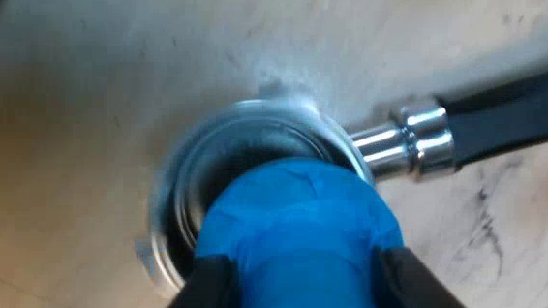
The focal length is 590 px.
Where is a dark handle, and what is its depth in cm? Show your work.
Pixel: (543, 107)
Edge pixels: (513, 82), (530, 143)
Apparent size = sqrt((530 - 513)**2 + (143 - 82)**2) = 63 px
Physical size ~ 1.9 cm
Distance from the camera = focal length * physical size / apparent size = 590 * 1.9 / 63 = 17.8 cm
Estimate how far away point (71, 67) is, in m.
0.177
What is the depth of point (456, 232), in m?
0.203
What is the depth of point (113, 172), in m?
0.181
